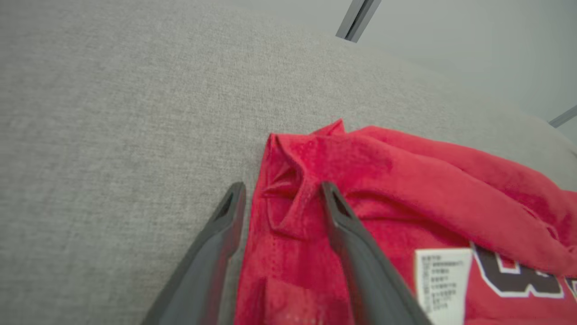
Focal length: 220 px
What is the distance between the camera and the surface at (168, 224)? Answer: 0.089 m
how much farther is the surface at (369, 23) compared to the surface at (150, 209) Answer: 0.479 m
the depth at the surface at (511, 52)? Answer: 0.639 m
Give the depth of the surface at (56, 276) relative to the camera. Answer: 0.069 m
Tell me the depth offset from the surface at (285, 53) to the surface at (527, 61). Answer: 0.466 m
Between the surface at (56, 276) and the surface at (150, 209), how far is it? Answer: 0.036 m
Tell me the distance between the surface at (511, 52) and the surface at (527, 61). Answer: 0.087 m
